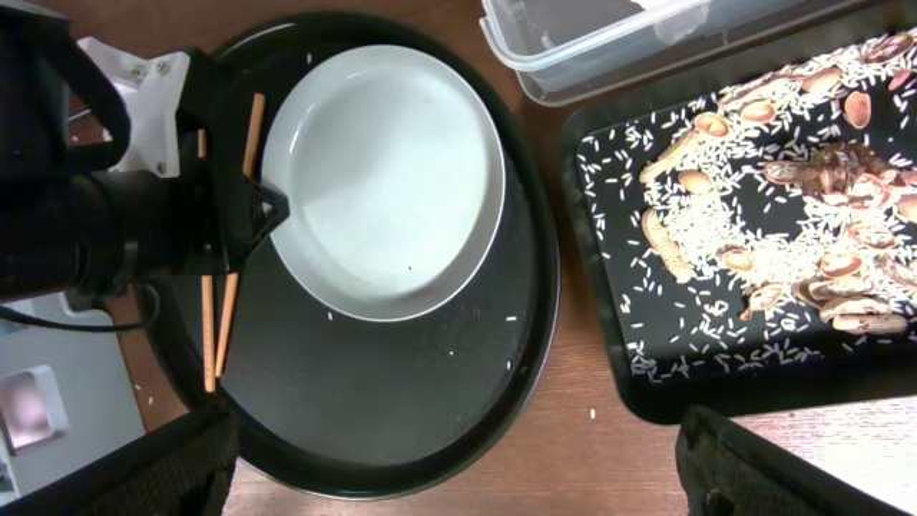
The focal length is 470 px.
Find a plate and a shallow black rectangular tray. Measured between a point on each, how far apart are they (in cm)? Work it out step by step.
Plate: pixel (383, 162), depth ≈ 33.5 cm
Shallow black rectangular tray: pixel (838, 379), depth ≈ 25.3 cm
Difference across the image ≈ 29.5 cm
Depth difference = 33.5 − 25.3 = 8.2 cm
Straight-line distance = √(difference across the image² + depth difference²) = √(29.5² + 8.2²) = 30.6 cm
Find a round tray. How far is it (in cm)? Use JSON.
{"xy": [377, 403], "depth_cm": 36.1}
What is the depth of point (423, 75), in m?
0.31
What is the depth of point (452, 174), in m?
0.32
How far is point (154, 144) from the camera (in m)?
0.26
